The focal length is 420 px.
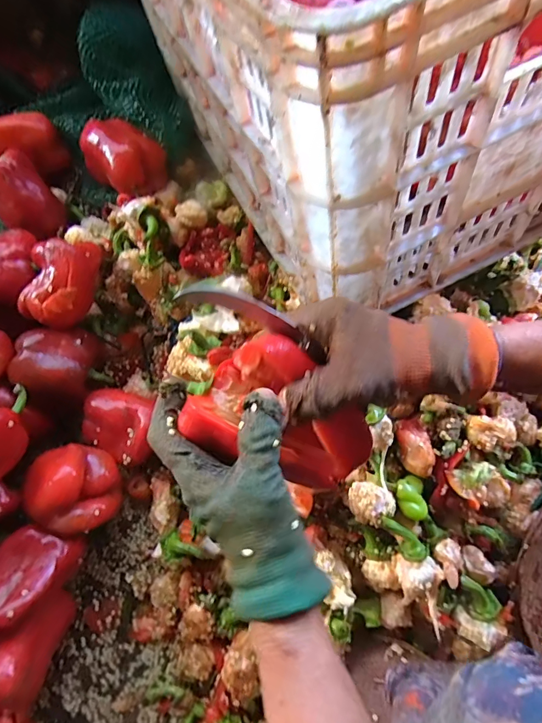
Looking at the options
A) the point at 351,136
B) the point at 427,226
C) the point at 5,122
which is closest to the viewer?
the point at 351,136

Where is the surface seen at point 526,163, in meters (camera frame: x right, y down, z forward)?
(0.199, -0.154, 0.324)

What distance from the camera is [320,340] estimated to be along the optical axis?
10.42 inches

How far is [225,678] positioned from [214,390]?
0.986 feet

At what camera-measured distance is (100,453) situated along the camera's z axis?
439 mm

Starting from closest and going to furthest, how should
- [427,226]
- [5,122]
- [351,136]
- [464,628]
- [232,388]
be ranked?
1. [351,136]
2. [232,388]
3. [427,226]
4. [464,628]
5. [5,122]

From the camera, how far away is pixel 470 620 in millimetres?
376

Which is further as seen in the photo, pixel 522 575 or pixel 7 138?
pixel 7 138

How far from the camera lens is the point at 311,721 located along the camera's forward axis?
0.694 ft

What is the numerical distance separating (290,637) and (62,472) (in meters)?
0.27

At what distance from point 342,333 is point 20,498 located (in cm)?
35.6

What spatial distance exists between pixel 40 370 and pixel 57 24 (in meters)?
0.45

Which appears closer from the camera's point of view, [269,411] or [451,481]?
[269,411]

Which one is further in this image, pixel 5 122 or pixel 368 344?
pixel 5 122

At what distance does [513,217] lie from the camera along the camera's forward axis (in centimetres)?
37.9

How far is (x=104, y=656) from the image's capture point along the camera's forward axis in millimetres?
433

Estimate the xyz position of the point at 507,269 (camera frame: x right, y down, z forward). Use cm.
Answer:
(29.3, -11.5, 51.7)

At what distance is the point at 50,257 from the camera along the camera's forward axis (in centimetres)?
40.8

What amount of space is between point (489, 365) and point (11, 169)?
487 mm

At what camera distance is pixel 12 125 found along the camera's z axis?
46.4 cm

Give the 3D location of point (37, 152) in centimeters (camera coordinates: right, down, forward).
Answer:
(-27.1, -24.3, 48.3)

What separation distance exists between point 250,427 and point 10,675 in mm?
310

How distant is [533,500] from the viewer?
39.8 centimetres
